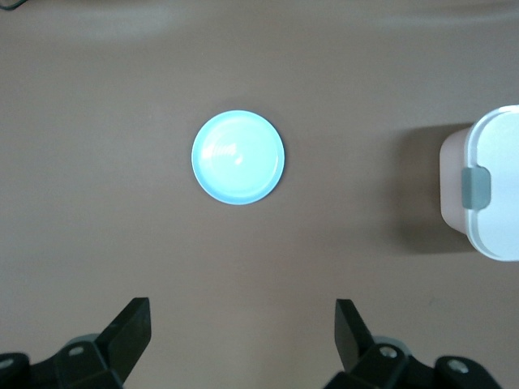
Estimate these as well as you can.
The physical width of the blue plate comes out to 18.5 cm.
